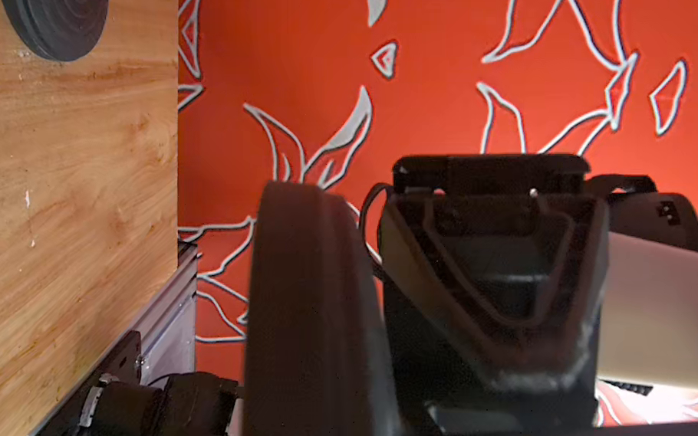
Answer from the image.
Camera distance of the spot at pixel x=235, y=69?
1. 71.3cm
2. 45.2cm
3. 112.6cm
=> 1. 71.3cm
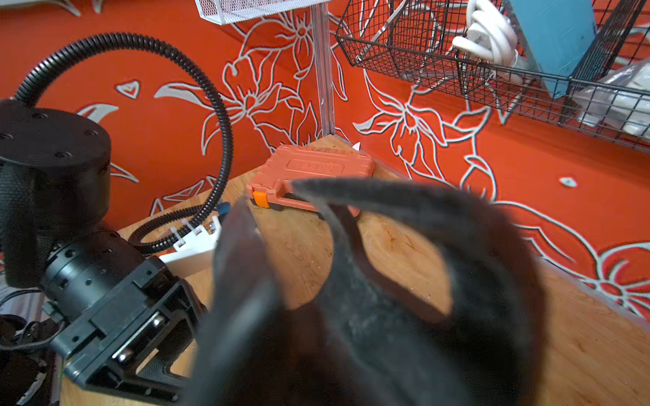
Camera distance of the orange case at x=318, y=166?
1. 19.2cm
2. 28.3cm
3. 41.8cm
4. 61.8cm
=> 4. 61.8cm
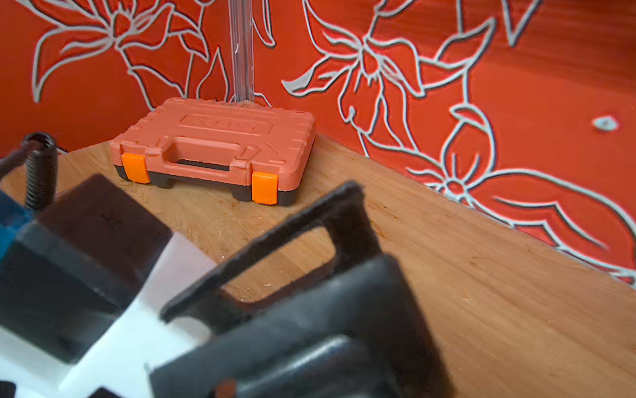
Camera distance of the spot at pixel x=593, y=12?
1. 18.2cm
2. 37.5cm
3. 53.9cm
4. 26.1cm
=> 2. 37.5cm
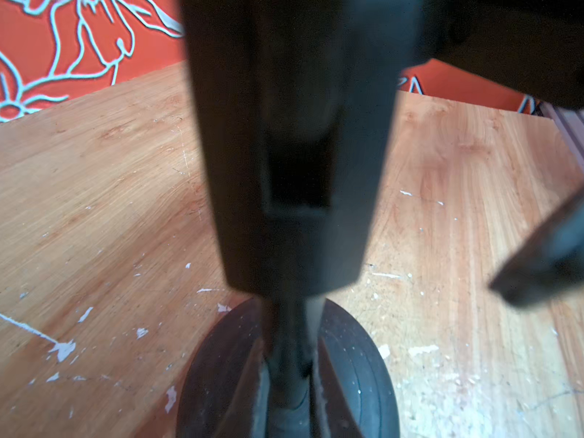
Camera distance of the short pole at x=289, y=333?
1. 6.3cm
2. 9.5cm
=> 1. 6.3cm
